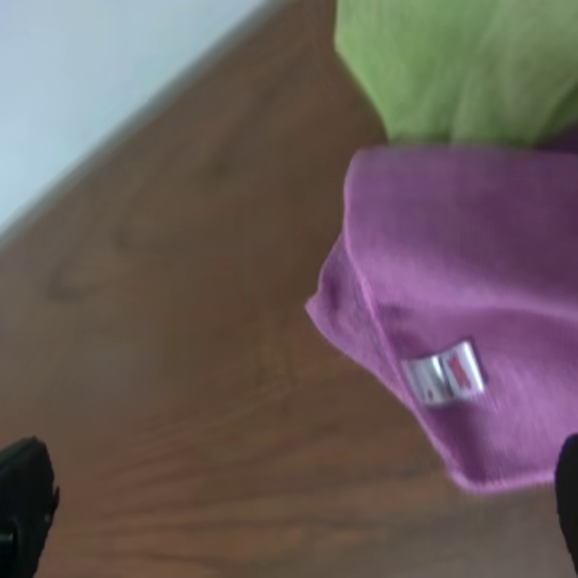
**Question:** Which way does the tag have to go in the picture to reach the cloth seen at [564, 66]? Up or down?
**Answer:** up

**Question:** Compared to the cloth seen at [564, 66], does the tag lie to the left or the right in this wrist-camera image?
**Answer:** left

**Question:** Is the tag narrow enough to fit between gripper fingers opened all the way to 0.32in? Answer yes or no.
**Answer:** no

